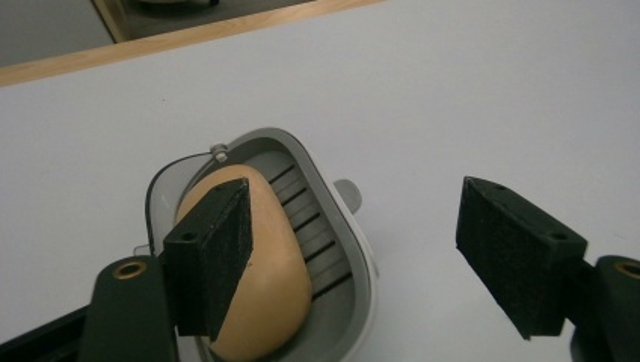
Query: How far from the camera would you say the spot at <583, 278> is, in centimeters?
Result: Roughly 6.3 cm
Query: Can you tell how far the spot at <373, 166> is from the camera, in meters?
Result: Roughly 0.238 m
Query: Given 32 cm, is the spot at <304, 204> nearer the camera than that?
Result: Yes
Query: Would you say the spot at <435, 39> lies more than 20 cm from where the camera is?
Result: Yes
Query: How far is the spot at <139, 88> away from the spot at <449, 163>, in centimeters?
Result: Roughly 27.1 cm
